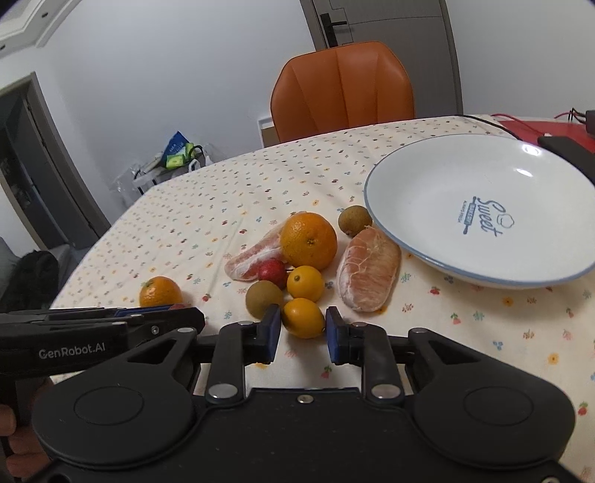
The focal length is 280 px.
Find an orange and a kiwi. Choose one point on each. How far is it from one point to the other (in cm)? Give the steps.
Orange: at (308, 239), depth ≈ 19.2 cm
Kiwi: at (263, 292), depth ≈ 17.7 cm
Difference in the image plane ≈ 4.6 cm
Depth difference = 19.2 - 17.7 = 1.5 cm
Distance = sqrt(difference in the image plane^2 + depth difference^2) = sqrt(4.6^2 + 1.5^2) = 4.8 cm
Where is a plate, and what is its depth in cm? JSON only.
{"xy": [498, 212], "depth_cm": 19.3}
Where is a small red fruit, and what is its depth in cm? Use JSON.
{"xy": [271, 270], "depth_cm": 19.9}
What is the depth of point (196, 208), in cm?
37.5
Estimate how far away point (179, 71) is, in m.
1.563
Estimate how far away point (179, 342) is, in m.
0.079
